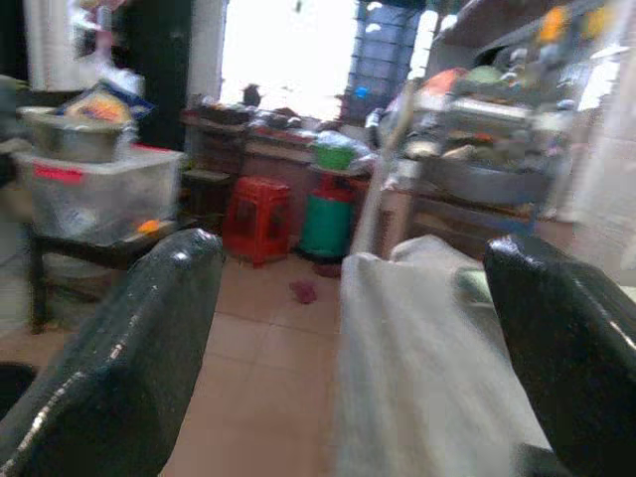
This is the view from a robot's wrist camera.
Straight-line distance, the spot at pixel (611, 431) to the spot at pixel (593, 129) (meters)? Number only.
1.325
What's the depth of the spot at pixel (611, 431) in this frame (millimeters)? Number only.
61
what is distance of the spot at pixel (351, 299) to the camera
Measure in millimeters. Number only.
432
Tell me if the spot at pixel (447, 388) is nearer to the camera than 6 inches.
No.
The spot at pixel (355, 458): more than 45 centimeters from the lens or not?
No.
